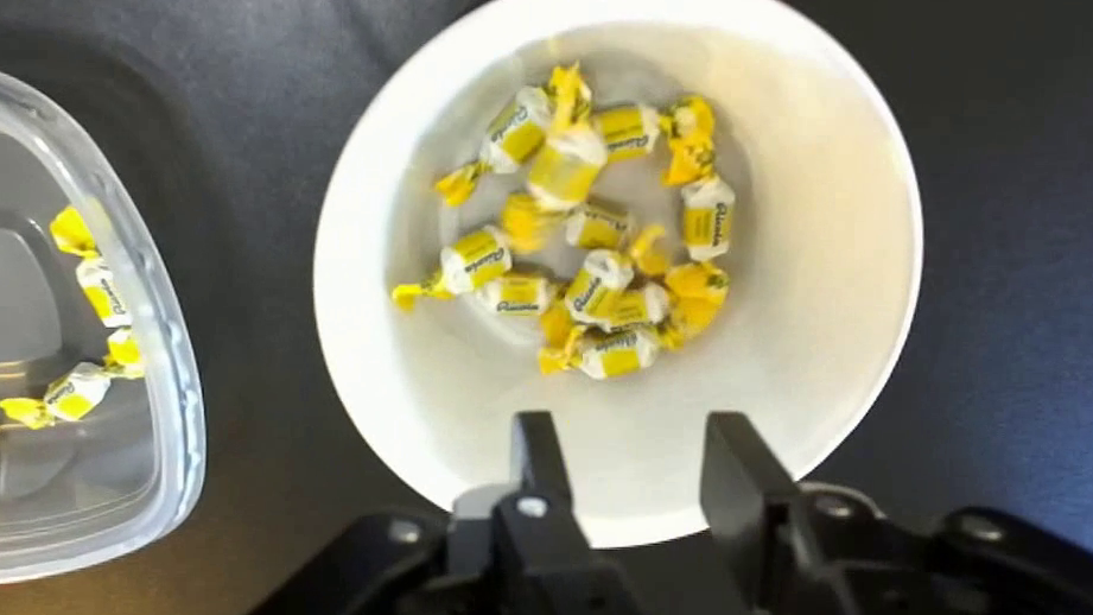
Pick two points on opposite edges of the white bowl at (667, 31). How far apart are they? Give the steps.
True size ≈ 15.6 cm
Edges: (332, 180), (908, 324)
Size in pixels = √((908 - 332)² + (324 - 180)²) = 594 px
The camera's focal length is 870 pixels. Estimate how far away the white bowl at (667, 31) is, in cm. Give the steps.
Distance from the camera = focal length × true size / size in pixels = 870 × 15.6 / 594 = 22.8 cm
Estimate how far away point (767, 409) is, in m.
0.270
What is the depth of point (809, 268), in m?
0.259
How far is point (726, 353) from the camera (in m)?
0.291
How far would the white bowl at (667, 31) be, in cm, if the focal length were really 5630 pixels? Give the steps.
Distance from the camera = focal length × true size / size in pixels = 5630 × 15.6 / 594 = 147.9 cm
